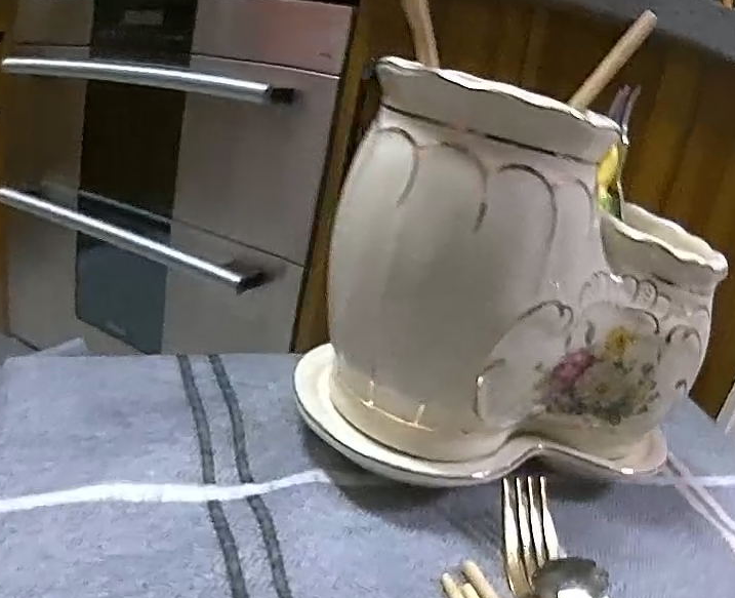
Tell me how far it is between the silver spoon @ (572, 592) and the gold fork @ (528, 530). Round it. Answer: 3 cm
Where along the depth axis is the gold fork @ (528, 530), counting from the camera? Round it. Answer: 22 cm
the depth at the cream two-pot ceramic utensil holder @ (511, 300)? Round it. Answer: 20 cm
